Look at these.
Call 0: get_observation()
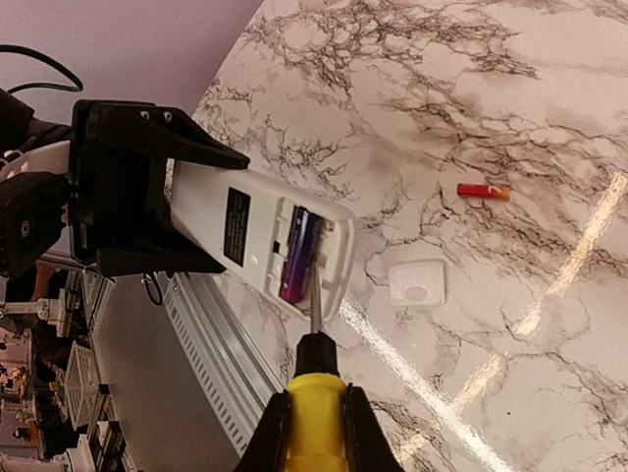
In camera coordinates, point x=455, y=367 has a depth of 228 mm.
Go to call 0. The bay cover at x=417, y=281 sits 261 mm from the camera.
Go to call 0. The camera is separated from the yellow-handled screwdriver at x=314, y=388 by 85 mm.
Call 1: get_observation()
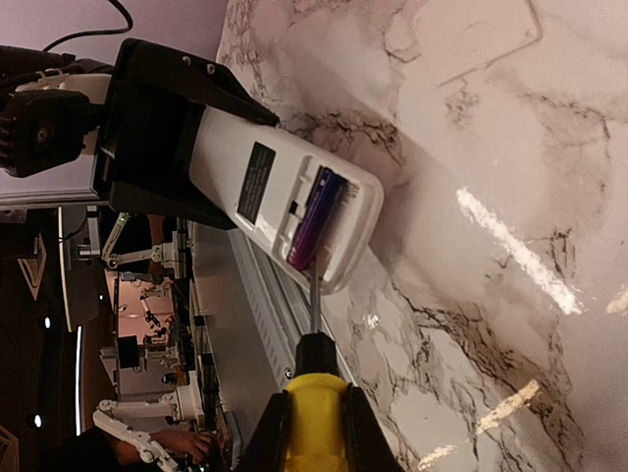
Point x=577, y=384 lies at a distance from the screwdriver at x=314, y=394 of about 76 mm.
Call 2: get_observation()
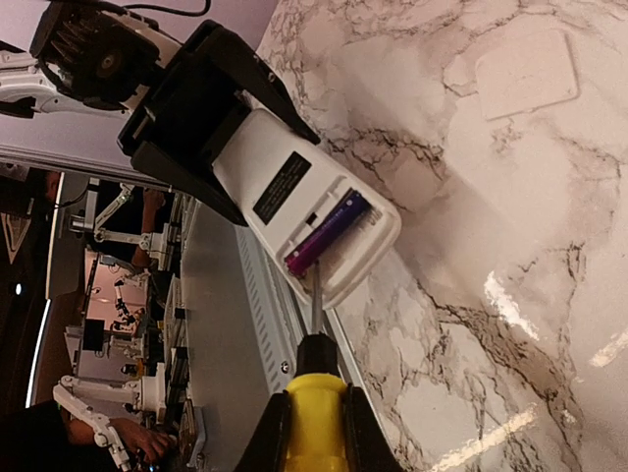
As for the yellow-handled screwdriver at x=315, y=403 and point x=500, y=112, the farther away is point x=500, y=112.
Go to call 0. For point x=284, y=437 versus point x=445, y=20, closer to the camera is point x=284, y=437.
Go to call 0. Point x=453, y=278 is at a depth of 246 mm.
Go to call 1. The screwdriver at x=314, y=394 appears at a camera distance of 84 mm.
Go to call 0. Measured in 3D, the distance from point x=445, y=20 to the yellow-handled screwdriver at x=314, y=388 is 366 mm.
